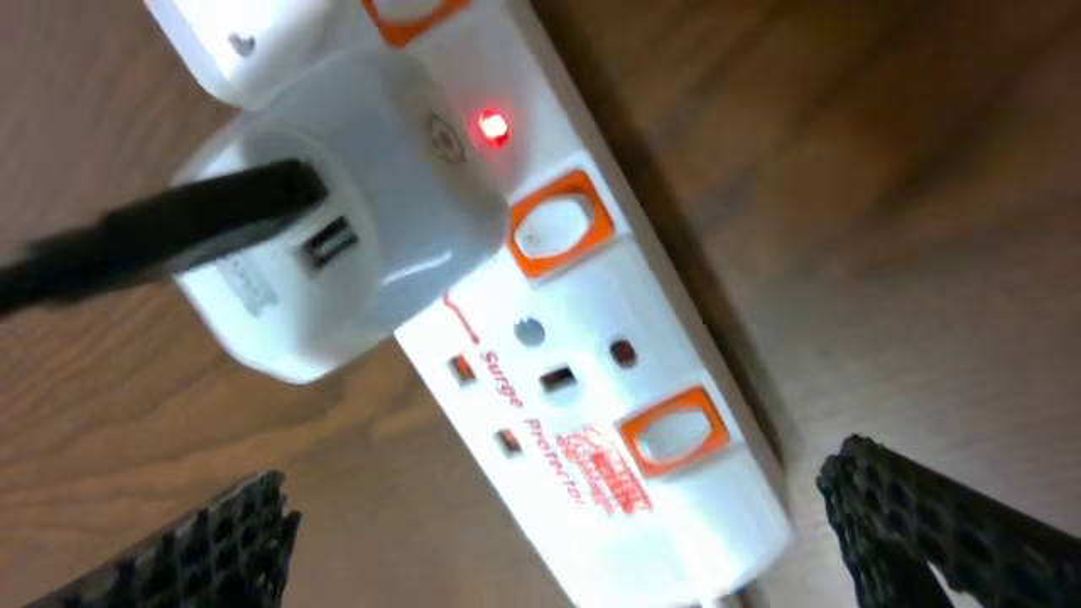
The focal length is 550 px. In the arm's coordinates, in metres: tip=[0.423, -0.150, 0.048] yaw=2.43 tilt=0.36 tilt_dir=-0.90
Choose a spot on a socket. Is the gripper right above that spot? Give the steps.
Socket: pixel (575, 338)
Spot straight below the gripper: (593, 393)
Gap right in the picture ≈ -0.004 m
Gap up in the picture ≈ 0.014 m
Picture right, in the arm's axes = (cos(yaw), sin(yaw)) = (cos(2.43), sin(2.43)) = (-0.757, 0.653)
Picture up, in the arm's axes = (-sin(yaw), cos(yaw)) = (-0.653, -0.757)
Move = gap right * picture right + gap up * picture up = -0.004 * (-0.757, 0.653) + 0.014 * (-0.653, -0.757) = (-0.006, -0.013) m
Goal = tip + move = (0.423, -0.150) + (-0.006, -0.013) = (0.417, -0.163) m
Length of the move = sqrt((-0.006)^2 + (-0.013)^2) = 0.014 m
Lined up (within 0.02 m)? 0.014 < 0.02, so yes
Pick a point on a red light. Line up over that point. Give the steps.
Red light: pixel (492, 125)
Spot straight below the gripper: (593, 393)
Gap right in the picture ≈ -0.022 m
Gap up in the picture ≈ 0.060 m
Picture right, in the arm's axes = (cos(yaw), sin(yaw)) = (cos(2.43), sin(2.43)) = (-0.757, 0.653)
Picture up, in the arm's axes = (-sin(yaw), cos(yaw)) = (-0.653, -0.757)
Move = gap right * picture right + gap up * picture up = -0.022 * (-0.757, 0.653) + 0.060 * (-0.653, -0.757) = (-0.023, -0.060) m
Goal = tip + move = (0.423, -0.150) + (-0.023, -0.060) = (0.400, -0.210) m
Length of the move = sqrt((-0.023)^2 + (-0.060)^2) = 0.064 m
Already lined up (within 0.02 m)? 0.064 >= 0.02, so no
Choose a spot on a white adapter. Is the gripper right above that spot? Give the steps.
White adapter: pixel (330, 237)
Spot straight below the gripper: (593, 393)
Gap right in the picture ≈ -0.036 m
Gap up in the picture ≈ 0.044 m
Picture right, in the arm's axes = (cos(yaw), sin(yaw)) = (cos(2.43), sin(2.43)) = (-0.757, 0.653)
Picture up, in the arm's axes = (-sin(yaw), cos(yaw)) = (-0.653, -0.757)
Move = gap right * picture right + gap up * picture up = -0.036 * (-0.757, 0.653) + 0.044 * (-0.653, -0.757) = (-0.001, -0.057) m
Goal = tip + move = (0.423, -0.150) + (-0.001, -0.057) = (0.422, -0.207) m
Length of the move = sqrt((-0.001)^2 + (-0.057)^2) = 0.057 m
Lined up (within 0.02 m)? 0.057 >= 0.02, so no
